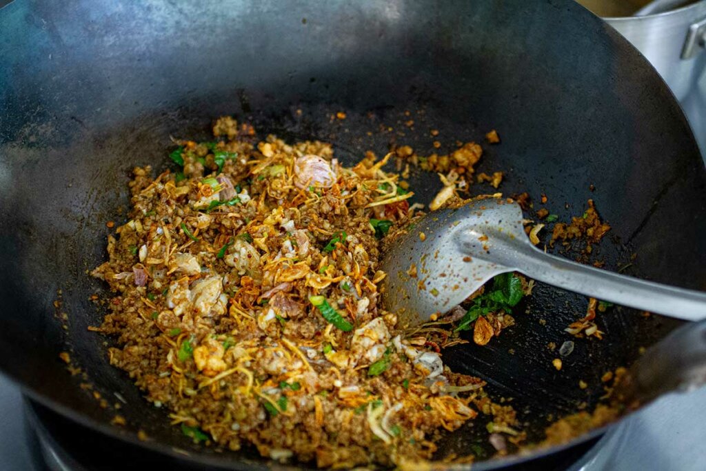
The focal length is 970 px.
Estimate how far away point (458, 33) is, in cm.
60.0
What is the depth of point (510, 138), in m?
0.596
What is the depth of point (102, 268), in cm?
54.4
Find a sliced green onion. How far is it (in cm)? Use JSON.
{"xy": [330, 314], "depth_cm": 52.4}
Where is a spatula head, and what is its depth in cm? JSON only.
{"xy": [448, 257], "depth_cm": 53.2}
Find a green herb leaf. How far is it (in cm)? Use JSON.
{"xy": [494, 299], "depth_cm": 54.9}
